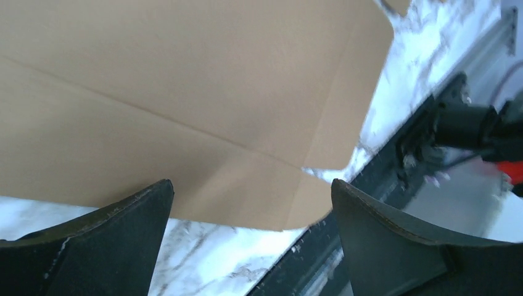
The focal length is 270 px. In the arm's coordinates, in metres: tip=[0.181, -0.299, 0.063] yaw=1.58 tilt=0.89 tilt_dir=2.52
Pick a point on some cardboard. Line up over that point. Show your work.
Cardboard: pixel (206, 94)
Where the gripper would land: (210, 166)
Gap right in the image ≈ -0.003 m
Gap up in the image ≈ 0.050 m
Image right, in the arm's axes = (cos(yaw), sin(yaw)) = (cos(1.58), sin(1.58)) = (-0.009, 1.000)
Image up, in the arm's axes = (-sin(yaw), cos(yaw)) = (-1.000, -0.009)
Move = gap right × image right + gap up × image up = -0.003 × (-0.009, 1.000) + 0.050 × (-1.000, -0.009) = (-0.050, -0.003) m
Target = tip + move = (0.181, -0.299) + (-0.050, -0.003) = (0.131, -0.302) m
Distance to move = √((-0.050)² + (-0.003)²) = 0.050 m
Lined up already (within 0.02 m)? 0.050 ≥ 0.02, so no
